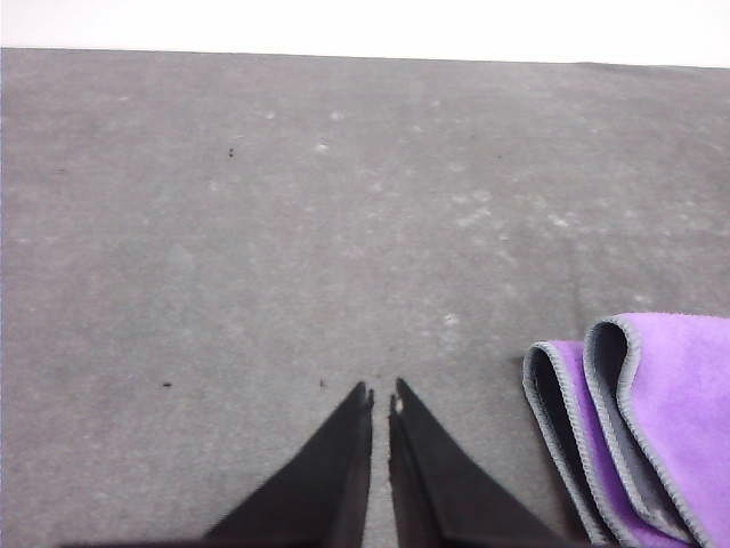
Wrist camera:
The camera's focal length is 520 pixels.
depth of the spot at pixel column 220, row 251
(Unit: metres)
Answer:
That's 0.338 m.
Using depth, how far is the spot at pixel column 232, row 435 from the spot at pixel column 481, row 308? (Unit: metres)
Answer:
Close to 0.158 m.
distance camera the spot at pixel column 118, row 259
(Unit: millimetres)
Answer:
It's roughly 324 mm from the lens.
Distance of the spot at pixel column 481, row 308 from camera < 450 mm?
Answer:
Yes.
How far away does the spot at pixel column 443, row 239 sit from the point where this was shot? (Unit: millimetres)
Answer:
It's about 368 mm away.
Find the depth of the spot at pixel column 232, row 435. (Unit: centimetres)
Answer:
That's 23.3 cm.
